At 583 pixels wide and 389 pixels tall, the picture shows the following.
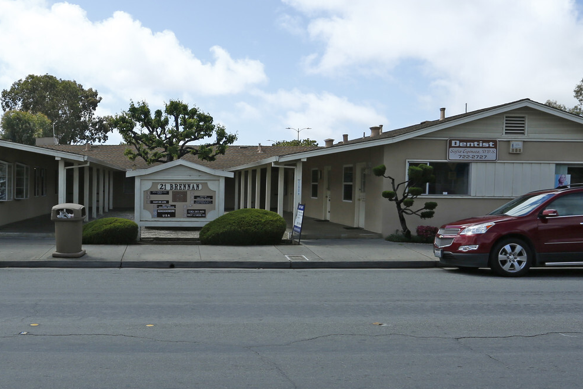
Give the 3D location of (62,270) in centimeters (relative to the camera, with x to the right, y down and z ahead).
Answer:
(-455, 150, 1462)

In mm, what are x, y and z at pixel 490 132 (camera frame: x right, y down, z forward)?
(5492, -1732, 22703)

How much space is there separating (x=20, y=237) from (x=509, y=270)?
41.5ft

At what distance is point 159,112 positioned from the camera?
44365 millimetres

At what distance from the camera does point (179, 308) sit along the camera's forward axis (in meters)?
9.84

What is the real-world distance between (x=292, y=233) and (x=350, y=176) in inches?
266

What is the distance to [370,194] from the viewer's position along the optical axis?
2373 cm

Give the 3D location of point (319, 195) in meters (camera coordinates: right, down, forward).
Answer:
(1.06, 0.06, 31.28)

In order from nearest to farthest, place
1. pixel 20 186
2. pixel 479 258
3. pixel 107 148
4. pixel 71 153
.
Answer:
pixel 479 258 < pixel 71 153 < pixel 20 186 < pixel 107 148

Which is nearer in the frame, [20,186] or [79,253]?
[79,253]

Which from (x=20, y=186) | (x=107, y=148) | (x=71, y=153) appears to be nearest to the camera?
(x=71, y=153)

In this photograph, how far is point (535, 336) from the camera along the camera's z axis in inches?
336

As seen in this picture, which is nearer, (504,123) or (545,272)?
(545,272)

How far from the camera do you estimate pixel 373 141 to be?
71.7 ft

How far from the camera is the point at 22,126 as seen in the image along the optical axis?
67.3 m

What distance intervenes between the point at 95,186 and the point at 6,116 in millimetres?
40884

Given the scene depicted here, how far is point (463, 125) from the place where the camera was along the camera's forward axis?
885 inches

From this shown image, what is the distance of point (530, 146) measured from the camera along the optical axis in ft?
75.2

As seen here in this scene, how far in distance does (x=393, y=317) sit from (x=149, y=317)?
2.99m

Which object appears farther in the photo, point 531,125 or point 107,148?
point 107,148

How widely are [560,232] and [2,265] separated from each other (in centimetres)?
1070

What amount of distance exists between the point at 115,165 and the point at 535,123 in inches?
974

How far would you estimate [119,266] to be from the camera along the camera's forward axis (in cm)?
1531
